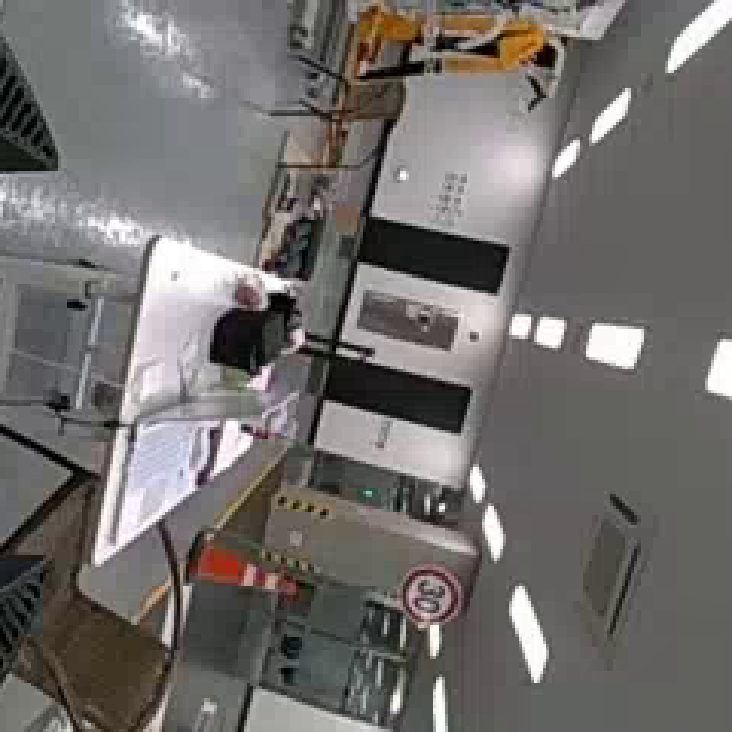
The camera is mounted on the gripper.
Q1. Picture this frame reflected across its horizontal center line. On which side of the traffic cone, left or right, does the round red-rimmed sign land?
A1. right

Q2. In pixel coordinates, is x of the traffic cone minus x of the round red-rimmed sign negative or positive?
A2. negative

